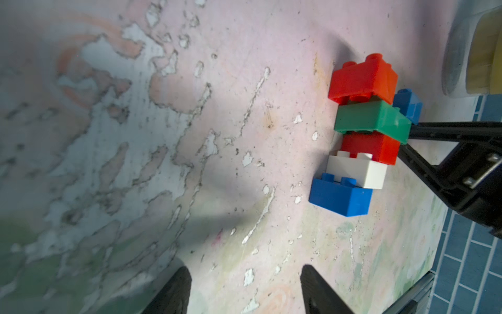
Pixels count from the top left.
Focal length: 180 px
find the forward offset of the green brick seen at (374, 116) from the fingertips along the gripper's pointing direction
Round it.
6 cm

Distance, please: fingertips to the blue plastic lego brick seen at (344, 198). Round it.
8 cm

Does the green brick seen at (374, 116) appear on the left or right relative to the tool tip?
right

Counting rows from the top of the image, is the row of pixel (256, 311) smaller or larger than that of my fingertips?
larger

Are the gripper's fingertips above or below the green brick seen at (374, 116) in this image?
below

